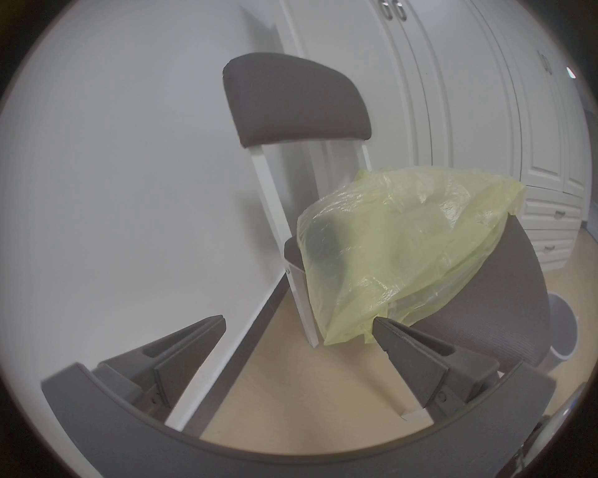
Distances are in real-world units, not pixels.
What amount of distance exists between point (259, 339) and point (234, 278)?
0.28 metres

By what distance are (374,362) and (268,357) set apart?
1.180 feet

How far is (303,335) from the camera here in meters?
0.55

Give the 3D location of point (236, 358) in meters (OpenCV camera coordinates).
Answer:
(-0.213, 0.407, 0.449)

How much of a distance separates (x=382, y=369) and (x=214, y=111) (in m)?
0.96

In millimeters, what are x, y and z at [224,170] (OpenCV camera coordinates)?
(-235, -220, 461)

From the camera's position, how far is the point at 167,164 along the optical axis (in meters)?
0.30

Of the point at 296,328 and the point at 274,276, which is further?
the point at 274,276

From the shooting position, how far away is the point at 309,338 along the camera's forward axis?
46.6cm

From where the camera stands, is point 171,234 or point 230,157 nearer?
point 171,234

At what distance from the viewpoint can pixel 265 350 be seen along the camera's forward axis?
20.66 inches

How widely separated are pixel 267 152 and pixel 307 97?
41.8 centimetres

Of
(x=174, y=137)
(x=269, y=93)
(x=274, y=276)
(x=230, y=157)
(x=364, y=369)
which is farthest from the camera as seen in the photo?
(x=274, y=276)

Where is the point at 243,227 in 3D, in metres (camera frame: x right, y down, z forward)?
(-0.191, -0.039, 0.538)

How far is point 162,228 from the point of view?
0.31 meters

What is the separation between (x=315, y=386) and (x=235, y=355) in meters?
0.28

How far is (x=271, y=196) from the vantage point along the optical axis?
0.28 meters

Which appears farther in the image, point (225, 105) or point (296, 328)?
point (296, 328)

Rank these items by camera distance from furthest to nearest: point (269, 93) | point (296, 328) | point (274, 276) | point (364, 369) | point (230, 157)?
point (274, 276), point (296, 328), point (230, 157), point (364, 369), point (269, 93)

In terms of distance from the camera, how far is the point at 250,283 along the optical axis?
0.57 m

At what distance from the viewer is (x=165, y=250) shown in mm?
316

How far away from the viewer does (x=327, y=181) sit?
0.54m

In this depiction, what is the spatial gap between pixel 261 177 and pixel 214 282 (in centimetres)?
34.1
